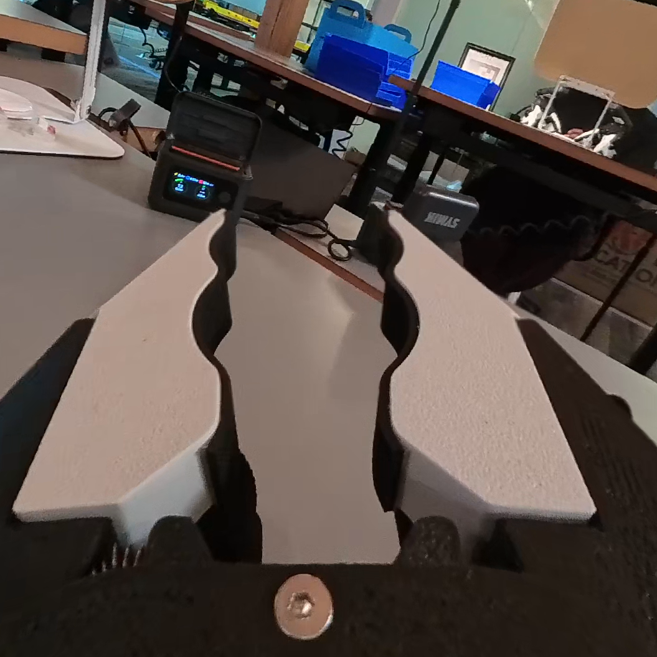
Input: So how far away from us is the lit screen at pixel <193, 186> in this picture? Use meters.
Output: about 0.383 meters
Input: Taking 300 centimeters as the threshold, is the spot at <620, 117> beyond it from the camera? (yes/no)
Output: no
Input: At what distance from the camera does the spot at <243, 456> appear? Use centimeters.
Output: about 22.1 centimeters
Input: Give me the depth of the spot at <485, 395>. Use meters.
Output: about 0.081 meters
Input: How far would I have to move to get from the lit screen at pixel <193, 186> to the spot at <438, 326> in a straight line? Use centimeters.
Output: about 33.7 centimeters
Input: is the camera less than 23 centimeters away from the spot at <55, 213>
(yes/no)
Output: no
